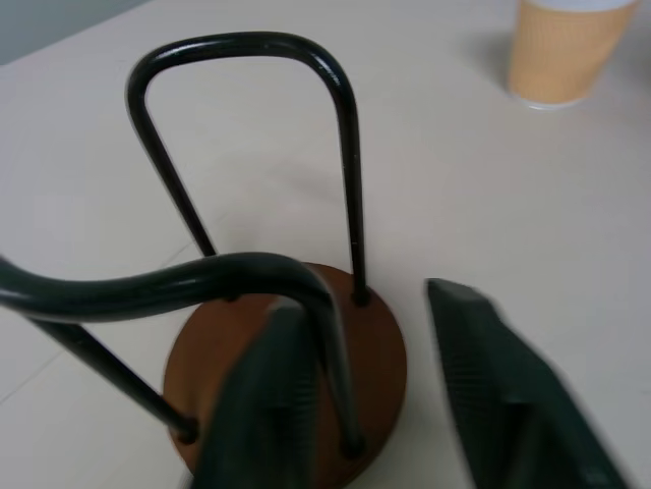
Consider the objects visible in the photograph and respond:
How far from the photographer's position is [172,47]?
0.328 ft

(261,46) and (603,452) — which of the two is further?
(261,46)

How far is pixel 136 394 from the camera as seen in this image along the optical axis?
0.110m

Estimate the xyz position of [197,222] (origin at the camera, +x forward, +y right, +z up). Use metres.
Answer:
(0.160, -0.051, 0.009)

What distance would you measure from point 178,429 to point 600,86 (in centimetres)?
35.6

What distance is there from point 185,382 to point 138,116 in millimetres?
110

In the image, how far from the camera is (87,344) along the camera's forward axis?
0.286ft

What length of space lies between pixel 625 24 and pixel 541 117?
0.066 meters

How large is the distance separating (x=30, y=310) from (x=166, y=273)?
0.020m

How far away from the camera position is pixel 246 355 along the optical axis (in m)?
0.081

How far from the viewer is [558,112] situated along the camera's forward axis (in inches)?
11.17

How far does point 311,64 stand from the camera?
0.099m

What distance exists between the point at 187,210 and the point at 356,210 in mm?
63

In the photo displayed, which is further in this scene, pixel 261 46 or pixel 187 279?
pixel 261 46

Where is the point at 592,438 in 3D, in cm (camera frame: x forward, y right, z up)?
(6.2, 4.2, -3.0)

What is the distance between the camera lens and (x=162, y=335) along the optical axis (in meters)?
0.198

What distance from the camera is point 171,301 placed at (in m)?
0.058

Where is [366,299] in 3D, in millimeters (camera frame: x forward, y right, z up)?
(179, 18, -24)

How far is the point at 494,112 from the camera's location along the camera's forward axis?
29.1 cm

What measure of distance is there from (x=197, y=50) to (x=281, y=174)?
0.167m
